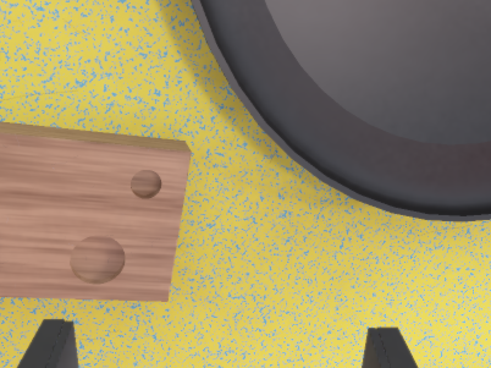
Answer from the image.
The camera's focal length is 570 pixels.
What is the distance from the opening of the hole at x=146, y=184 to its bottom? 4 millimeters
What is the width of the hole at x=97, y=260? 20 millimeters
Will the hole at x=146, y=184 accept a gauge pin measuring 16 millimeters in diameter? no
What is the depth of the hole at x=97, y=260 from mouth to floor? 3 millimeters
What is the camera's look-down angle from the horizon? 65°
